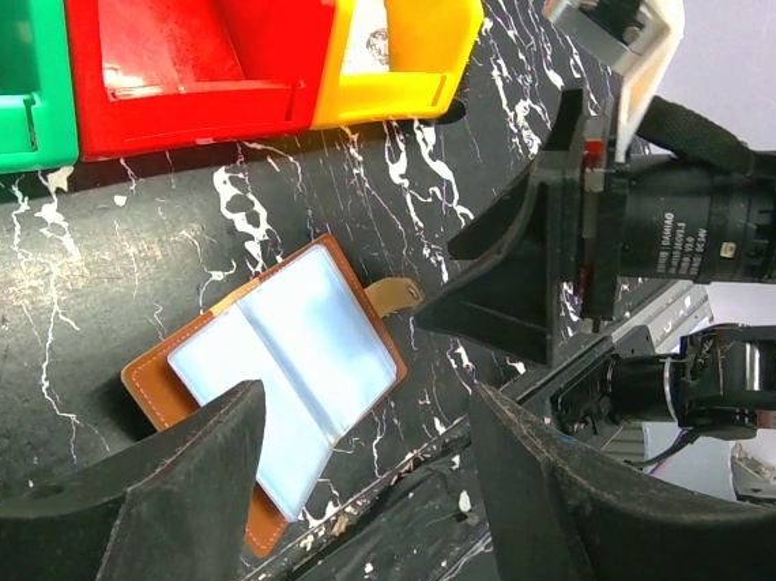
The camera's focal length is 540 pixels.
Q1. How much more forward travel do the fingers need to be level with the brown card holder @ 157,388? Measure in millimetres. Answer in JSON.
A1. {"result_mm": 45}

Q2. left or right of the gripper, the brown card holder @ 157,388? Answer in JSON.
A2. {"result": "left"}

